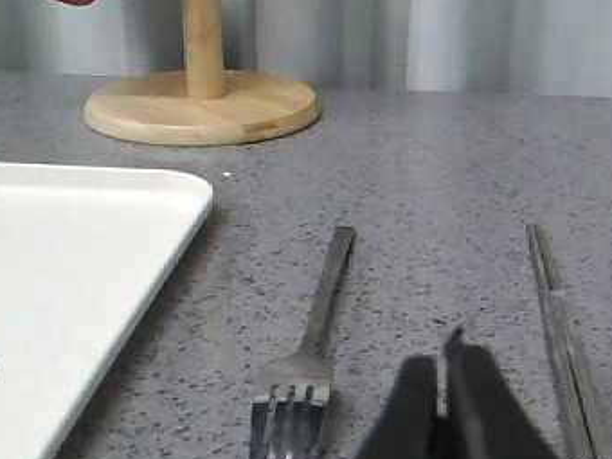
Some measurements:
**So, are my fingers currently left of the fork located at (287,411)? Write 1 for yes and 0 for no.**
0

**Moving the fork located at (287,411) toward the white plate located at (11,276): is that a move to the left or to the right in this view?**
left

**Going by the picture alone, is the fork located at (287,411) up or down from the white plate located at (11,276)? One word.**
down

